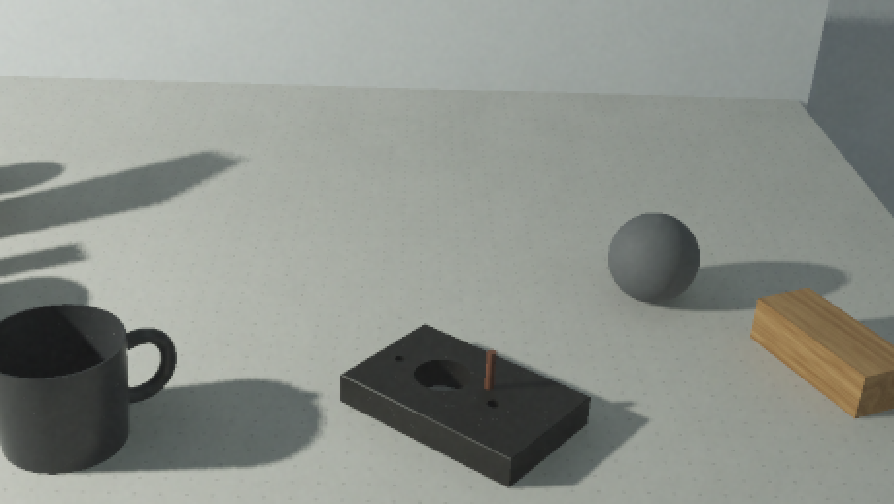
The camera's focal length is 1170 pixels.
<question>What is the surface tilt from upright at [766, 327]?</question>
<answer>about 0°</answer>
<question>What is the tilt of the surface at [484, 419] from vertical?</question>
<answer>about 90°</answer>
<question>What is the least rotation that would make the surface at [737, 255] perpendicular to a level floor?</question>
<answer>about 90°</answer>
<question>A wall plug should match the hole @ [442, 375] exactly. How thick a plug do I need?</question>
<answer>about 1.4 inches</answer>
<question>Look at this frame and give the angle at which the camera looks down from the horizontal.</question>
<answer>about 27°</answer>
